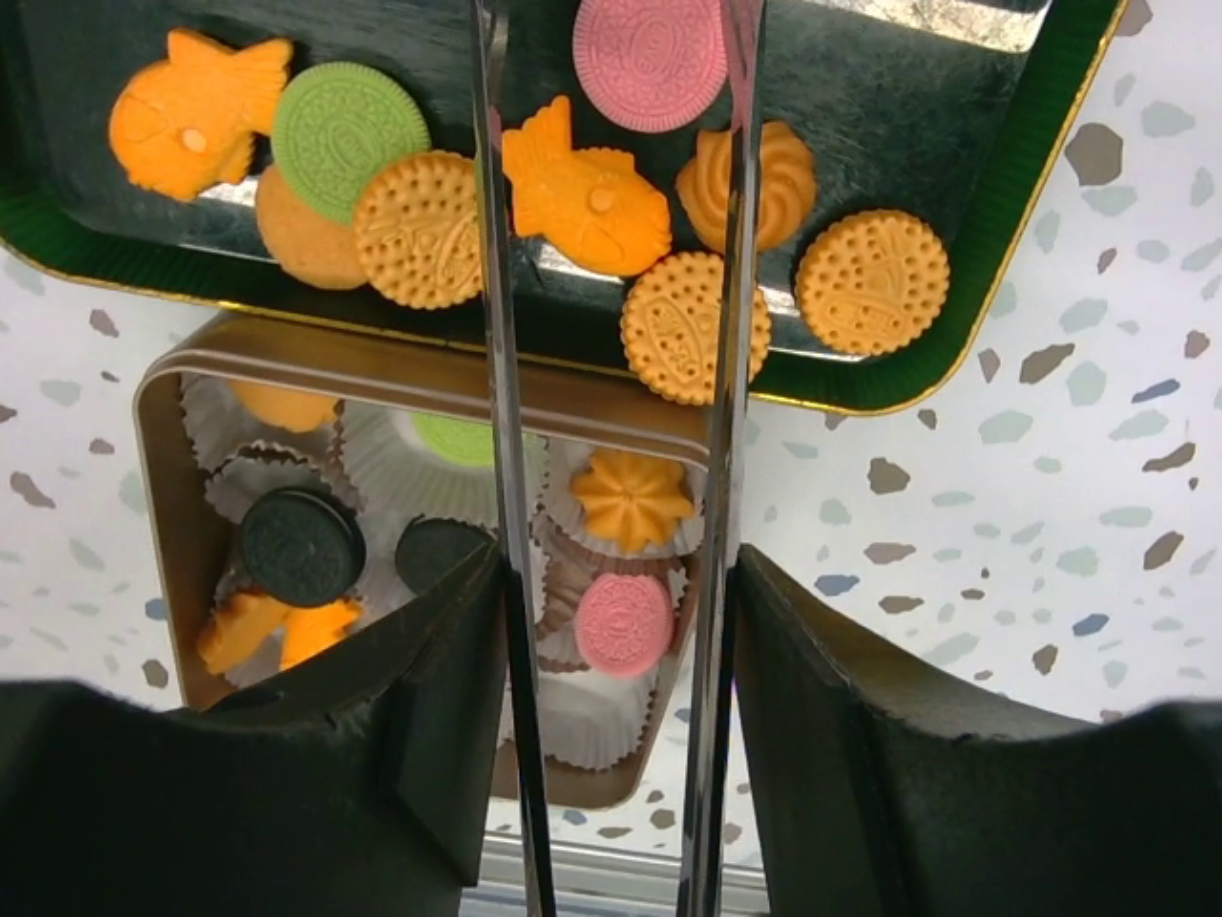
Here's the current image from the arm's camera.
### For a 0.08m opening, is the green cookie near (x=346, y=119) narrow enough? (Y/N)
Y.

### For a 0.022m opening, is the pink cookie near (x=625, y=616) narrow enough? (Y/N)
N.

### How far back from the lens is the green cookie near (x=346, y=119) in meters?
0.213m.

### Distance of the dark green tray near (x=927, y=113) from the lens in meters?
0.225m.

### Find the depth of the pink cookie near (x=625, y=616). Measure in meters.
0.297m.

